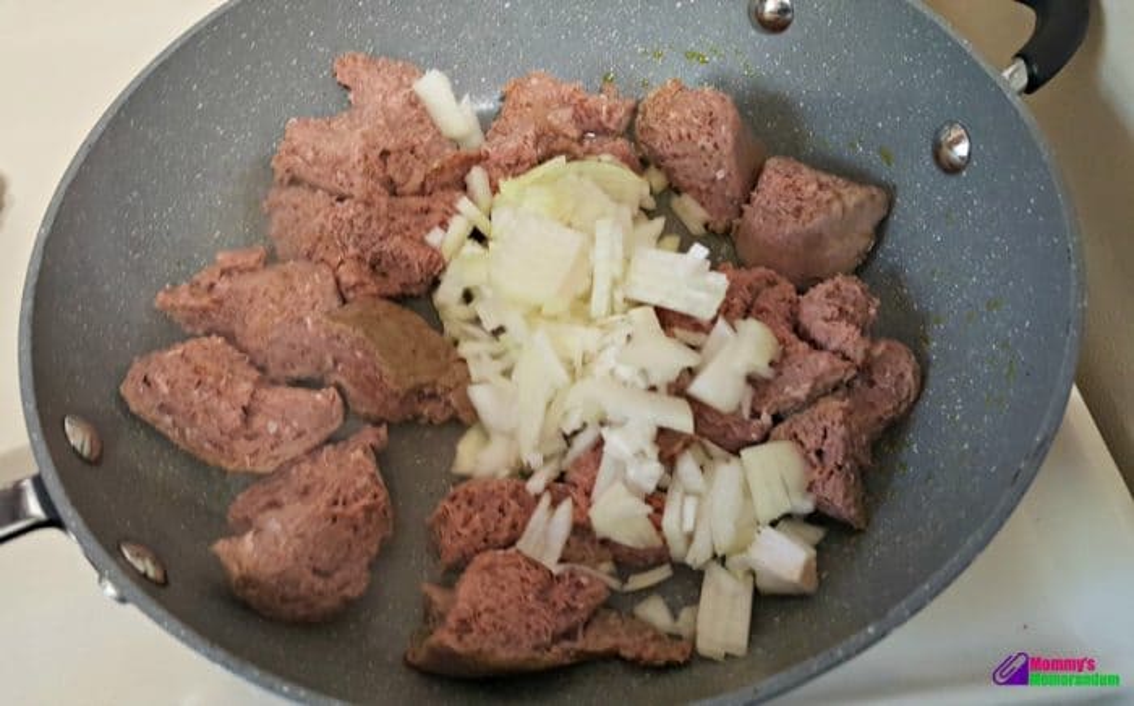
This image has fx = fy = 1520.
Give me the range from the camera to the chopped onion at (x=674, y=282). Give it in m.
0.414 m.
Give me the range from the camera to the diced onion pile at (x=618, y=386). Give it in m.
0.401 m.
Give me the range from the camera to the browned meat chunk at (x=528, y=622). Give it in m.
0.360 m.
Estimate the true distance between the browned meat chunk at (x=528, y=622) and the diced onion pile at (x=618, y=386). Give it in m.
0.072 m.
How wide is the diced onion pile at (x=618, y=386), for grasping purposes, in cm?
9.0 cm.
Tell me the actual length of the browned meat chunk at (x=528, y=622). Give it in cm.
6.3 cm.
